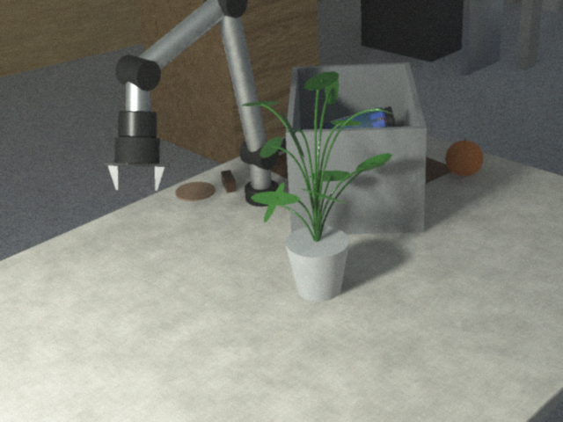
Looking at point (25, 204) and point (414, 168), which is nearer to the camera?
point (414, 168)

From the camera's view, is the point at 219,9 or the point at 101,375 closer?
the point at 101,375

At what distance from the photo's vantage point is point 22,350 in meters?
1.433

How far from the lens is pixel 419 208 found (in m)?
1.681

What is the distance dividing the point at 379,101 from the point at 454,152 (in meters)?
0.215

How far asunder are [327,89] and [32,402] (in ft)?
2.303

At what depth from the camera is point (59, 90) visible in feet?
15.862

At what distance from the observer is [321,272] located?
147.3cm

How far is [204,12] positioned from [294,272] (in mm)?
504

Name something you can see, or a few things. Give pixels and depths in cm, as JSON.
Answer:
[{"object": "block", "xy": [228, 181], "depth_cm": 189.4}]

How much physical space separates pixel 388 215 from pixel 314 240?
24.6cm

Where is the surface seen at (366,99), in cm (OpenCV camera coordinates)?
(19.2, -25.2, 197.0)

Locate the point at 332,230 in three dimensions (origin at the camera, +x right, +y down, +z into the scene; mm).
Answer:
(91, 35, 1530)

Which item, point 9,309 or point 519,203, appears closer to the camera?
point 9,309

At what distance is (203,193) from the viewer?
1900 millimetres

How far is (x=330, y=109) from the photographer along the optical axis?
1.985 meters

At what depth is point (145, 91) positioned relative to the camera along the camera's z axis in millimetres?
1566

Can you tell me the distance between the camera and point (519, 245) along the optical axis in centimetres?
164.3
